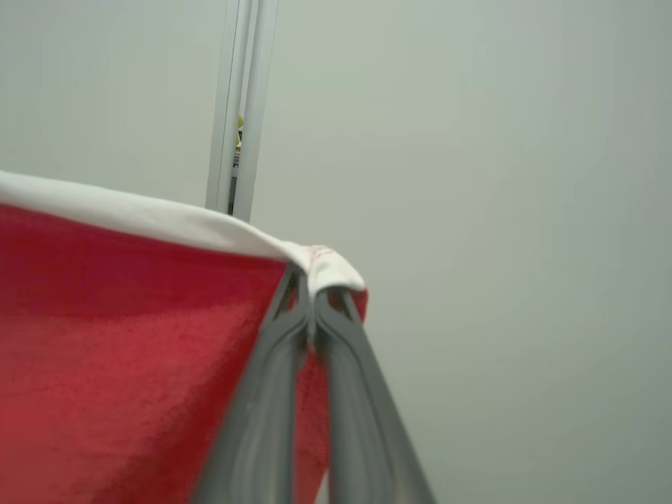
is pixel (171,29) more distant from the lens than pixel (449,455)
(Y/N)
N

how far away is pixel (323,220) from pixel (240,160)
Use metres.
0.174 m

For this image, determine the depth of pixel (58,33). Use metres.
0.520 m

